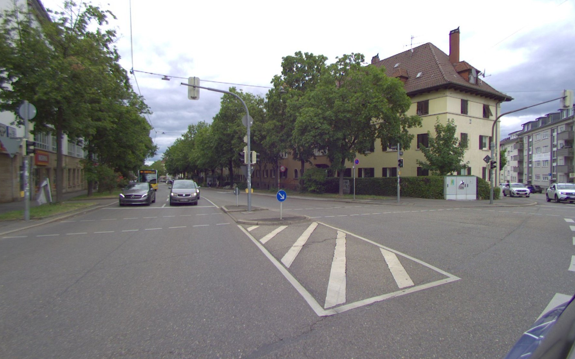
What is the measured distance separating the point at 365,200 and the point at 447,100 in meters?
12.2

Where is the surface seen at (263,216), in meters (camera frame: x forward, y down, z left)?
(11.95, 1.35, 0.90)

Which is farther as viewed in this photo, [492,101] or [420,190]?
[492,101]

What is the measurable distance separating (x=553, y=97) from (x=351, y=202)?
1257 centimetres

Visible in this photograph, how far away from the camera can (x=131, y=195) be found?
19.4m

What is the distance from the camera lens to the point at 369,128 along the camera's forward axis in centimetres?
2416

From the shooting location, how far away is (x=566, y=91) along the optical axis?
17.7m

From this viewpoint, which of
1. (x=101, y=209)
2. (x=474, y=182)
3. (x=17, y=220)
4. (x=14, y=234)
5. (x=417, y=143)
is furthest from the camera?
(x=417, y=143)

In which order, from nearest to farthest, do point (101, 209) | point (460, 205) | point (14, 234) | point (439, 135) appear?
point (14, 234) → point (101, 209) → point (460, 205) → point (439, 135)

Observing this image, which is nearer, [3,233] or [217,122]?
[3,233]

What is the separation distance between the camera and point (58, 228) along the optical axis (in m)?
9.91

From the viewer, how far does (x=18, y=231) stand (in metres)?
9.37

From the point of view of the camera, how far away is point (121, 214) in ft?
46.8

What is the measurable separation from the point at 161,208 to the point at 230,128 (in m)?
29.3

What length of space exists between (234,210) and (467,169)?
23.3m

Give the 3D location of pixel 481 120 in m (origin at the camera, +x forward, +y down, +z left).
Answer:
(30.22, -5.25, -17.93)

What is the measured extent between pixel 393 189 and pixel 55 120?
24595 millimetres

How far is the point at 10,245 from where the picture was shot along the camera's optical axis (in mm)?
7289

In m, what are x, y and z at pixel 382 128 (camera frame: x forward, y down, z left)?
(24.05, -3.63, -7.02)

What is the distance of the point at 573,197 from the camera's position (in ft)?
80.6

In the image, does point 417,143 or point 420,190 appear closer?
point 420,190

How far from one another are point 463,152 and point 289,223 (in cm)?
1873

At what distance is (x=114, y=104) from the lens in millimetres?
28009
